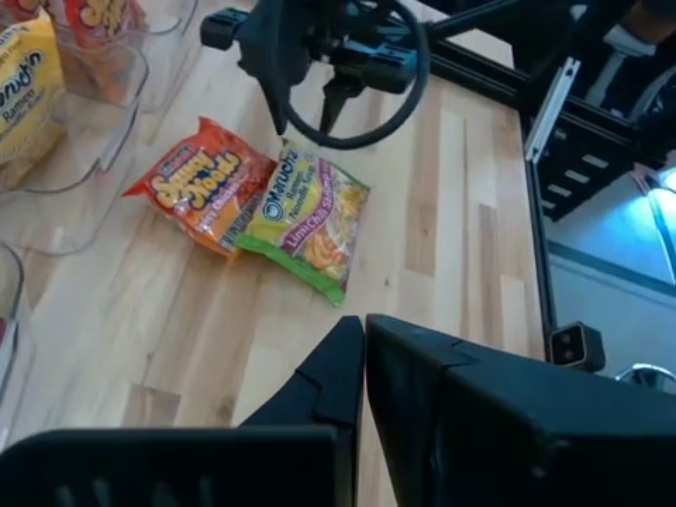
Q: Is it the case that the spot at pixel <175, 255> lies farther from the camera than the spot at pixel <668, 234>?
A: no
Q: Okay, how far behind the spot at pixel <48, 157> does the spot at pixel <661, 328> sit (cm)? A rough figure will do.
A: 163 centimeters
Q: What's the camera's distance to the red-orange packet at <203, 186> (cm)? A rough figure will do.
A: 42 centimeters
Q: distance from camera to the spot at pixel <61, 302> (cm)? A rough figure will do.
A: 36 centimeters
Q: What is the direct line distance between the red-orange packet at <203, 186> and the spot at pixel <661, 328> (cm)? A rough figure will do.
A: 229 centimeters
